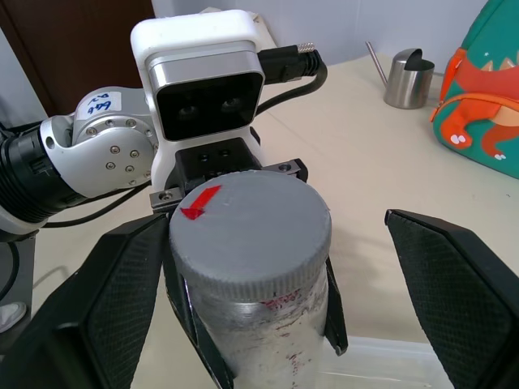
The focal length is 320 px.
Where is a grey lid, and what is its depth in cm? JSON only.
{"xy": [256, 246], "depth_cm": 8.3}
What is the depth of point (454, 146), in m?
0.472
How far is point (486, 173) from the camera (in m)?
0.445
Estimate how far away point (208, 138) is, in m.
0.154
